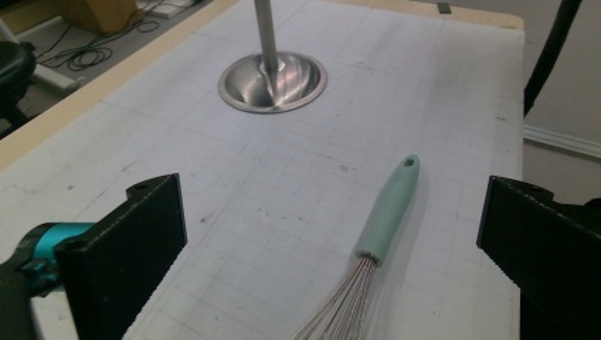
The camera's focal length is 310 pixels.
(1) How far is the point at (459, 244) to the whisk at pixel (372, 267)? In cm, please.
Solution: 8.4
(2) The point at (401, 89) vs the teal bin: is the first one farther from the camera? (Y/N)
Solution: No teal bin in view.
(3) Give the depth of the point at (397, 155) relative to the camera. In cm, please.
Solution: 32.4
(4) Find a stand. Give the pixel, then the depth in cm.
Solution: (274, 78), 41.0 cm
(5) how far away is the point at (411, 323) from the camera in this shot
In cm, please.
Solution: 22.0
